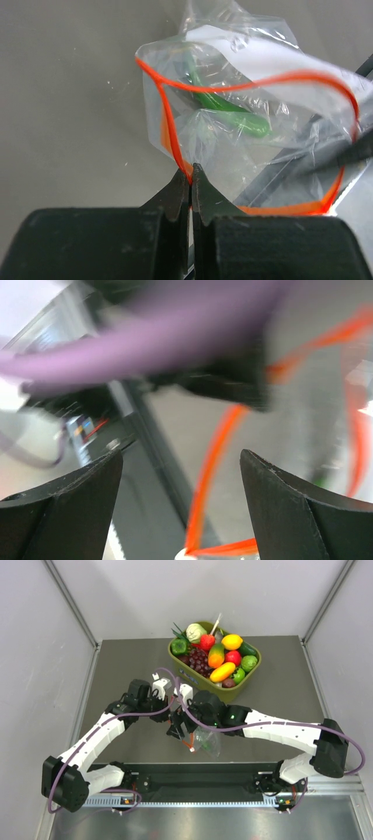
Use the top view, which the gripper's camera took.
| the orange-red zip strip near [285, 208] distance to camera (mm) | 354 |
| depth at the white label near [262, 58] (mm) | 287 |
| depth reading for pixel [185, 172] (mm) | 130 |
